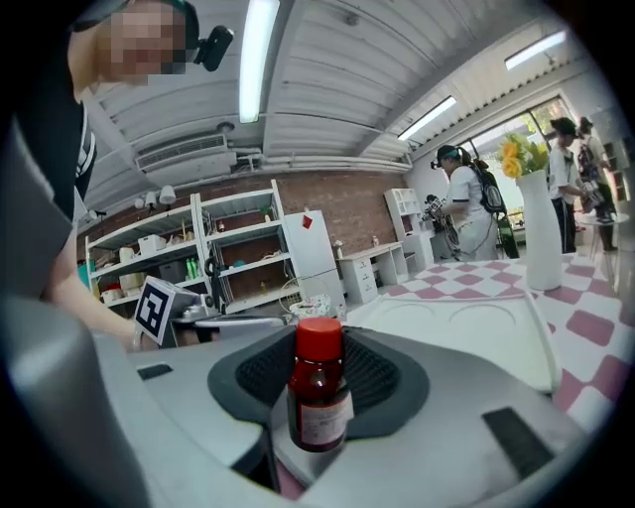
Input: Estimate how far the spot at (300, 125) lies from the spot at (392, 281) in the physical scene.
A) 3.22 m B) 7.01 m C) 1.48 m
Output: A)
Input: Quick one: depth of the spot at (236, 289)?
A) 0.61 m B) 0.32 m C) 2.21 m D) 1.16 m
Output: C)
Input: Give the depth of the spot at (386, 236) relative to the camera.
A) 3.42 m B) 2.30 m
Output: A)
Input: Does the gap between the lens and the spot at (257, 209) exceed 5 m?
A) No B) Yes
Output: A)
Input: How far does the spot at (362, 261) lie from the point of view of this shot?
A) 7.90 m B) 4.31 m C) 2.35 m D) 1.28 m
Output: C)
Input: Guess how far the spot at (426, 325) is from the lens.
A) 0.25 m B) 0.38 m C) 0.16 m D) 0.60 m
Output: C)
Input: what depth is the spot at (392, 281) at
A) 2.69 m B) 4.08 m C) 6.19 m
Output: A)
